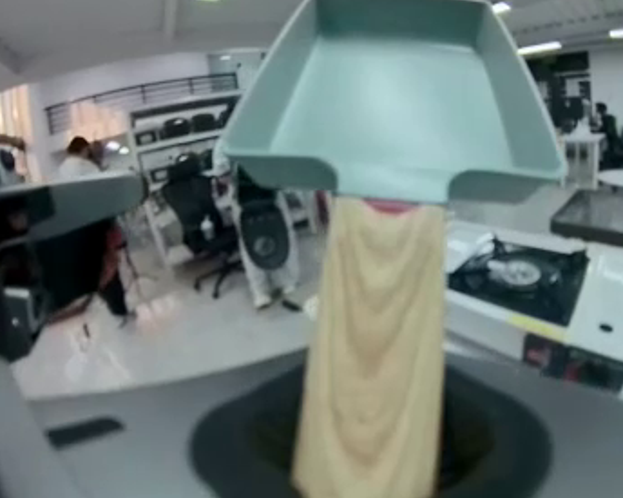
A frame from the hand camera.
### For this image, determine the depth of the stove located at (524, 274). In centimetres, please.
38 centimetres

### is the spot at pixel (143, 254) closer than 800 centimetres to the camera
yes

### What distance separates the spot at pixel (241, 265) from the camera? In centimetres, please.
296 centimetres

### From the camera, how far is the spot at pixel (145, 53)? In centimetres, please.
292 centimetres

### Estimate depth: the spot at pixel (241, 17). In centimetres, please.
296 centimetres

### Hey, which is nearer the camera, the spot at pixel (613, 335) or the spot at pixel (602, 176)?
the spot at pixel (613, 335)

